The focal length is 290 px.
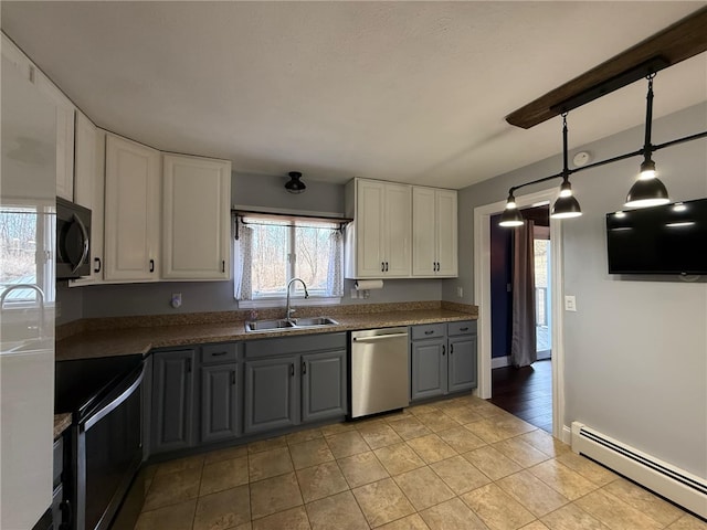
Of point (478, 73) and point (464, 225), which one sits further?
point (464, 225)

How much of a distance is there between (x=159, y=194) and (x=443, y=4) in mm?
2367

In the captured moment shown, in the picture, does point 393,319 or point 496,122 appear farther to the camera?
point 393,319

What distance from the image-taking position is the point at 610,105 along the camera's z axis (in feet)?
5.80

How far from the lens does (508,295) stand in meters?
4.46

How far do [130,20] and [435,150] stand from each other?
2.02 m

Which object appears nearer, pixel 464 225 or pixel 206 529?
pixel 206 529

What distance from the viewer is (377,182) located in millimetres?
3186

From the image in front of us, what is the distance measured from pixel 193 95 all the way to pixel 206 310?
6.15ft

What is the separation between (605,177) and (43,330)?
10.2 ft

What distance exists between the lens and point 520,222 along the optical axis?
6.57 feet

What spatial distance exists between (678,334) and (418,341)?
6.06ft

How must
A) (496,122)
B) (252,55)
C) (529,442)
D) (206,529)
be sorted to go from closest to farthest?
(252,55) < (206,529) < (496,122) < (529,442)

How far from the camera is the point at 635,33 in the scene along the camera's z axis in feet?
4.07

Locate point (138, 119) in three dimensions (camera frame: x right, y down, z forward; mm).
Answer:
(-1419, -959, 1929)

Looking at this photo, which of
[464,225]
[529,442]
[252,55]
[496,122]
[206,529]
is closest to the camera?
[252,55]

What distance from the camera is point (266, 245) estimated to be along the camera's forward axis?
3.05 m

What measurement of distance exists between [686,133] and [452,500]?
8.79 feet

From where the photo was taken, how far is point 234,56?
53.7 inches

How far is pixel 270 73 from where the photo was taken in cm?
148

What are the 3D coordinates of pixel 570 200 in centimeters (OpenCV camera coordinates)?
(124, -37, 167)

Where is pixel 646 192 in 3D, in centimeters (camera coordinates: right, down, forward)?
(132, -32, 131)

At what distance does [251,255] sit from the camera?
2947 millimetres
